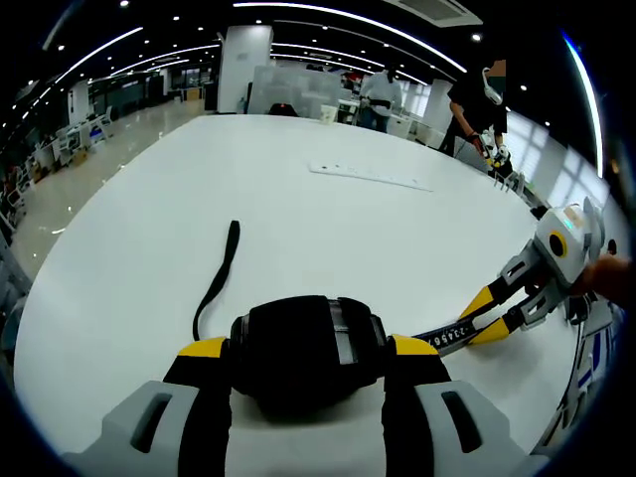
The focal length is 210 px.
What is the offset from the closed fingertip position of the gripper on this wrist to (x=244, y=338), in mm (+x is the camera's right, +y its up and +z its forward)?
(-35, 15, -30)

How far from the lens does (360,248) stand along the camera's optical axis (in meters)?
0.26

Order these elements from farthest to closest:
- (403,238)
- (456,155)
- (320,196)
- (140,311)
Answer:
(456,155) > (320,196) > (403,238) > (140,311)

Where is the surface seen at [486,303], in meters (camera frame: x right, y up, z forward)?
(0.189, -0.066, 0.164)

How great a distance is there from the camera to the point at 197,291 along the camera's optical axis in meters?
0.18

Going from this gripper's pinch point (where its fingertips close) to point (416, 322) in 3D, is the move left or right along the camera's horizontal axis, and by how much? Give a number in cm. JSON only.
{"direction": "right", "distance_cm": 10.5}

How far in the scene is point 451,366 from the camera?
0.15m

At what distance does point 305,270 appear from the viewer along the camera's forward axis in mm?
219

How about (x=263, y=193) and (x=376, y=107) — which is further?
(x=376, y=107)

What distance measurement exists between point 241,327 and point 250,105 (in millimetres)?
1083

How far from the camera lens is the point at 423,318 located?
0.636 feet

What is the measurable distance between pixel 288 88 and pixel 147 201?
0.91m

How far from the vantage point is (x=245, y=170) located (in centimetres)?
36.8

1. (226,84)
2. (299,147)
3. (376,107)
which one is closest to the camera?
(299,147)

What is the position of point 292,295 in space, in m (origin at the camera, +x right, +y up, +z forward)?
(-0.020, -0.050, 0.195)

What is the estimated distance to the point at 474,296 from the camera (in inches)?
8.85

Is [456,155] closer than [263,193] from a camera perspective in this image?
No

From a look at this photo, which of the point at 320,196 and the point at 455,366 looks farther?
the point at 320,196

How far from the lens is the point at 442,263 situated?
26.4cm

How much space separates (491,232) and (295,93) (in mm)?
1000

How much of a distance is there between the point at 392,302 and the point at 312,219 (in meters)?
0.15

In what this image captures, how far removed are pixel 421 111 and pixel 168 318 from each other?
22.653 ft

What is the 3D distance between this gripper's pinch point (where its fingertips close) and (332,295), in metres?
0.09

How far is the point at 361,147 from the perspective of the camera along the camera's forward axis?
2.039ft

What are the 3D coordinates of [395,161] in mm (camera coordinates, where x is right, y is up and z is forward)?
(253, 252, 582)

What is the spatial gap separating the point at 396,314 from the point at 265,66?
3.775ft

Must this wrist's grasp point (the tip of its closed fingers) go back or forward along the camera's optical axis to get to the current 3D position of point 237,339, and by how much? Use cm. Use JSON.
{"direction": "back", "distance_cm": 2.6}
